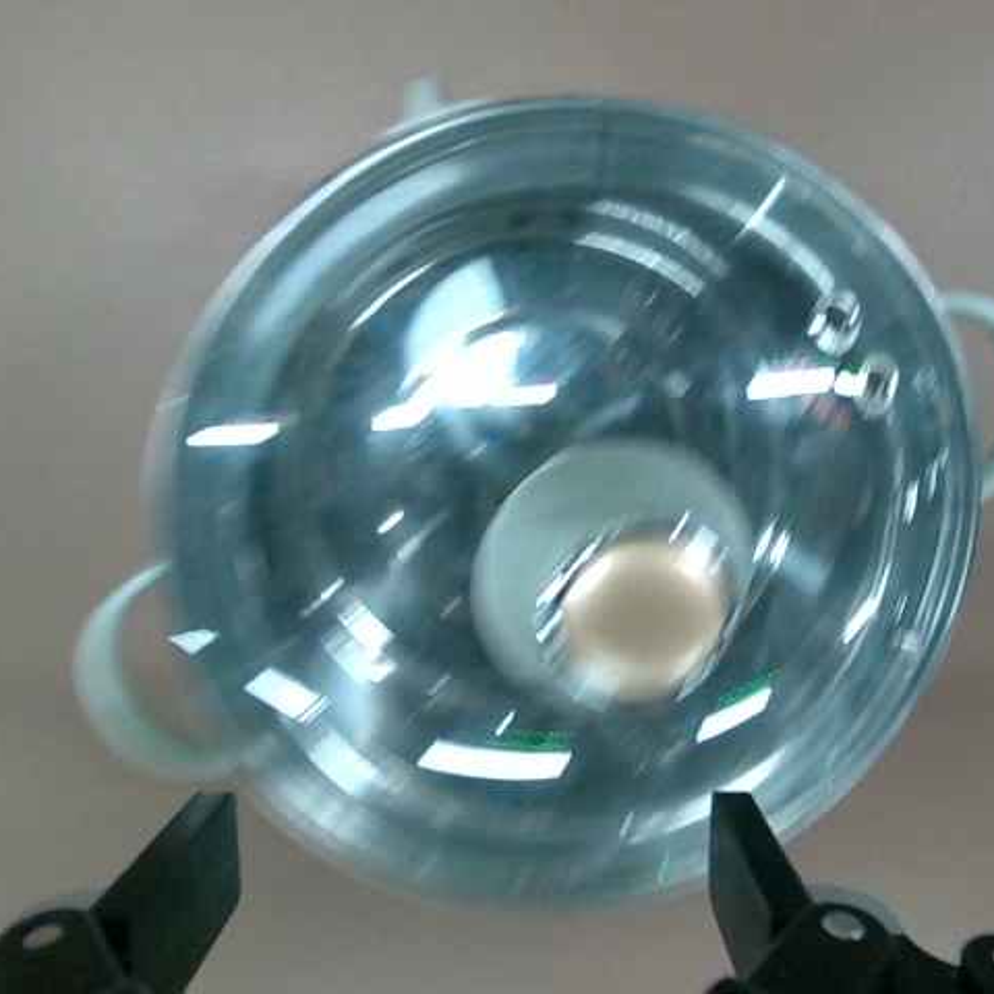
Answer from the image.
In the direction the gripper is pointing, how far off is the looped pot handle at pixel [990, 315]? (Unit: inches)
approximately 4.1 in
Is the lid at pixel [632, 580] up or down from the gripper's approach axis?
up
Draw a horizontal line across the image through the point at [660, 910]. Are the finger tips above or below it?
above
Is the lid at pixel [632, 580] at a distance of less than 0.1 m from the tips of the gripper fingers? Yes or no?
yes
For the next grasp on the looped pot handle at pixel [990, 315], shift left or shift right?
right
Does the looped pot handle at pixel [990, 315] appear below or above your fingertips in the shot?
above
